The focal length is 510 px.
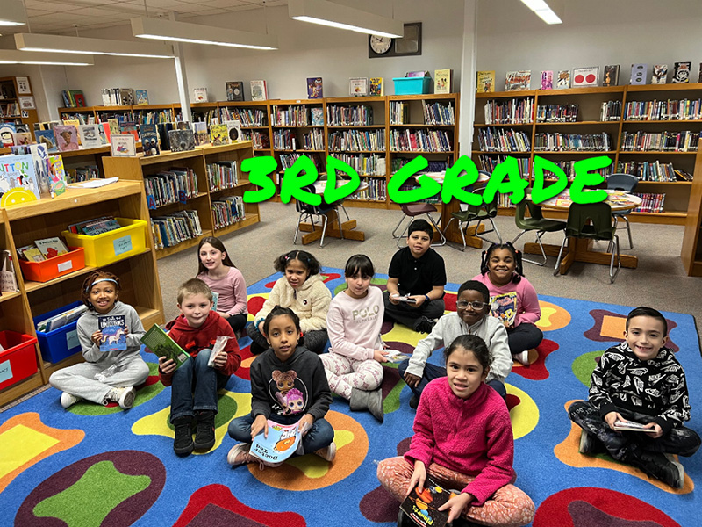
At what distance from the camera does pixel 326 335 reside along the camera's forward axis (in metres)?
3.45

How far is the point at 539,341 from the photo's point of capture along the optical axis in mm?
3326

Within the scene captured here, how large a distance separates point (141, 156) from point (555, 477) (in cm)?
485

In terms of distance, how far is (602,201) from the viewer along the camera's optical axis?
4.68 meters

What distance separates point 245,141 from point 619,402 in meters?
5.94

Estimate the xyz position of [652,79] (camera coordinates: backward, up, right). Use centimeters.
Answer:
(-642, 230, 378)

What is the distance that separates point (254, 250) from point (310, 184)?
110 centimetres

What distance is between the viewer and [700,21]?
6.20 m

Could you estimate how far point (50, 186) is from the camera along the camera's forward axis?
333cm

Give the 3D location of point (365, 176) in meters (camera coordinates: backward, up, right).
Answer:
(-8.20, 1.40, 0.23)

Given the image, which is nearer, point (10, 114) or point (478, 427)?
point (478, 427)

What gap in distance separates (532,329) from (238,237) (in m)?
4.36

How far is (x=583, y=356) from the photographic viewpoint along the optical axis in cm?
336

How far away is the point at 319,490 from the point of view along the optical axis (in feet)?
7.33

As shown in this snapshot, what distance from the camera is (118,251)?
3.63 meters

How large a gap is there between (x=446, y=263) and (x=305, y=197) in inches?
73.8

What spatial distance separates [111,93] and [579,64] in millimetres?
8386

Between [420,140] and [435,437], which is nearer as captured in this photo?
[435,437]

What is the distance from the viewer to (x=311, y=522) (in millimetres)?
2061

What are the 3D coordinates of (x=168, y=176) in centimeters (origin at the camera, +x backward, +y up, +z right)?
(-593, 101, -212)

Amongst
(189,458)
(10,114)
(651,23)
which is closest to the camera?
(189,458)

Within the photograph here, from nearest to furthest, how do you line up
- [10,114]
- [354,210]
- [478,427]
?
[478,427] < [354,210] < [10,114]

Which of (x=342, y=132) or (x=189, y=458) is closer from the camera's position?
(x=189, y=458)
